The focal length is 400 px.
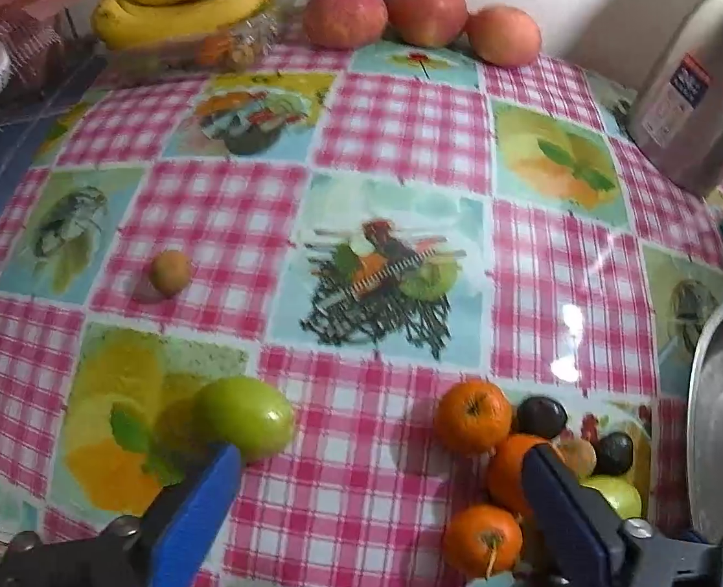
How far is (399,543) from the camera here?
164 mm

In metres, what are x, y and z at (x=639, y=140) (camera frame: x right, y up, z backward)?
(0.268, 0.159, -0.300)

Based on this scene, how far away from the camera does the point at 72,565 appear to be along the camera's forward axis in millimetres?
51

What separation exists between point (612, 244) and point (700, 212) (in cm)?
15.3

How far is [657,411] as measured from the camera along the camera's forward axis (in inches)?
7.64

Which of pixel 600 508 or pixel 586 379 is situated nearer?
pixel 600 508

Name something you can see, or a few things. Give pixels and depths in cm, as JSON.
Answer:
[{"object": "small brown fruit", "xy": [170, 271], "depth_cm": 20.3}]

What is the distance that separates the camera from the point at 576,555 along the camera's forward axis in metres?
0.070

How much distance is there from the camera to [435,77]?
315mm

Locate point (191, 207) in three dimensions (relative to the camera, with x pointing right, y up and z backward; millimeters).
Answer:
(-113, 59, -245)

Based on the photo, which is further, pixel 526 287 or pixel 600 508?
pixel 526 287

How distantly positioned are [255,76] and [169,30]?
0.095m

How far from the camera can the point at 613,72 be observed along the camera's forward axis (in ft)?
1.155

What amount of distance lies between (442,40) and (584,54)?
7.06 inches

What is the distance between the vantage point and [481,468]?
0.597 feet

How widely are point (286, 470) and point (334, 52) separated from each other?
0.355 meters

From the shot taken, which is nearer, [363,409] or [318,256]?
[363,409]

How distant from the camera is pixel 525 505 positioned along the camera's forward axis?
0.151 metres
